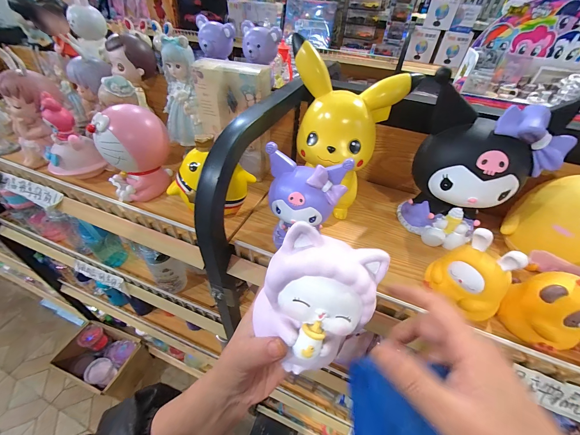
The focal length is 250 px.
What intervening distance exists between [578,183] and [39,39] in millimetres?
1090

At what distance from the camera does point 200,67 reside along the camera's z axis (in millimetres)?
393

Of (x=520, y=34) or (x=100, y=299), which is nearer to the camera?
(x=100, y=299)

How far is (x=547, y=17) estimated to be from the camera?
1053mm

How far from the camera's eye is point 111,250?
0.72 m

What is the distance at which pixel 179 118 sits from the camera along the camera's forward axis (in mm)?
478

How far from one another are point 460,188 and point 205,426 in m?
0.41

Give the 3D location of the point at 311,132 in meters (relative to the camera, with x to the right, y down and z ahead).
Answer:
(0.031, -0.125, 0.363)

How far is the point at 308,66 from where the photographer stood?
35.4 cm

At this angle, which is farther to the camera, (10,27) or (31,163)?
(10,27)

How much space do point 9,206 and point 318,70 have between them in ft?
2.72

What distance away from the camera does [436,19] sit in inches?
50.80

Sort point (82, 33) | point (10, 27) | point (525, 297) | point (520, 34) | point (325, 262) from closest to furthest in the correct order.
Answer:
point (325, 262)
point (525, 297)
point (82, 33)
point (10, 27)
point (520, 34)

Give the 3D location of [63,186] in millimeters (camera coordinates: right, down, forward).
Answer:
(-403, -54, 440)

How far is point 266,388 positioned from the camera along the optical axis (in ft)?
0.82

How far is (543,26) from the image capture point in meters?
1.07

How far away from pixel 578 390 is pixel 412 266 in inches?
7.97

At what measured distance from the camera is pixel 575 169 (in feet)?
1.27

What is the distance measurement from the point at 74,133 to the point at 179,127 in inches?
6.82

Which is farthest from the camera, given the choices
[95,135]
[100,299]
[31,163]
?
[100,299]

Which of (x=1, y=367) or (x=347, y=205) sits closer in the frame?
(x=347, y=205)

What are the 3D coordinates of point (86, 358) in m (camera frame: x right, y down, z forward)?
(-0.956, 0.662, 1.164)

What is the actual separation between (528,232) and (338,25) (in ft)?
5.10
